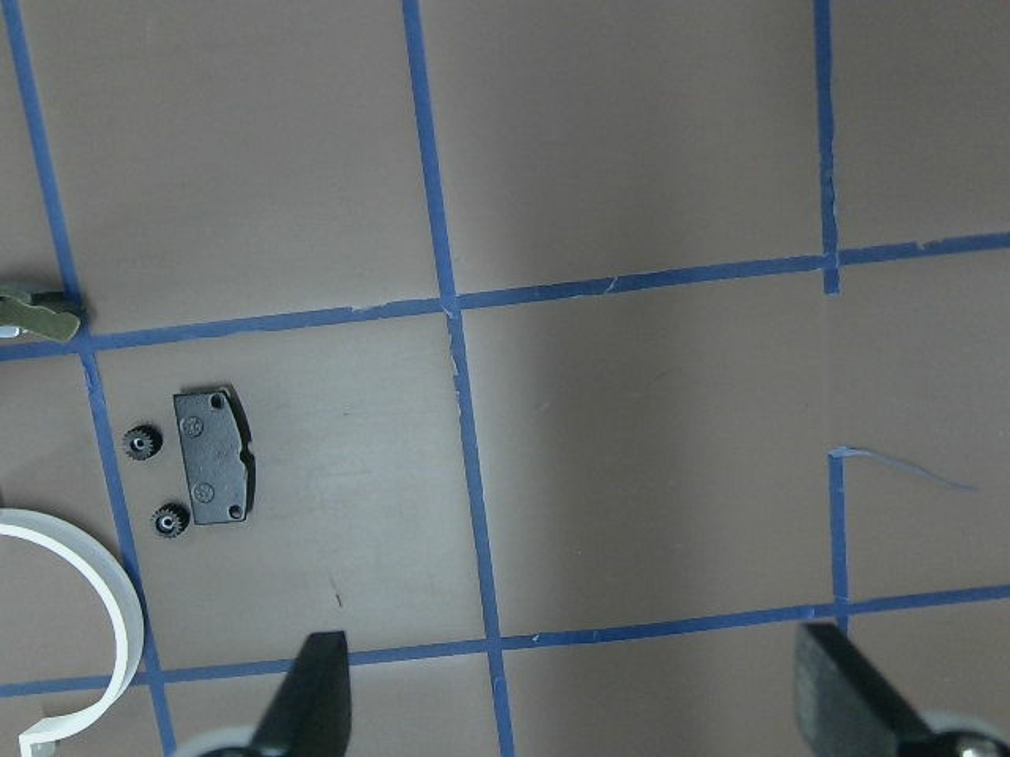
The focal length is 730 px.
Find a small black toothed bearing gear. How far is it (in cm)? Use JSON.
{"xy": [142, 442], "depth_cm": 48.1}
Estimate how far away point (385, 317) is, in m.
0.471
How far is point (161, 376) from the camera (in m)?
0.479
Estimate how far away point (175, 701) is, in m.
0.521
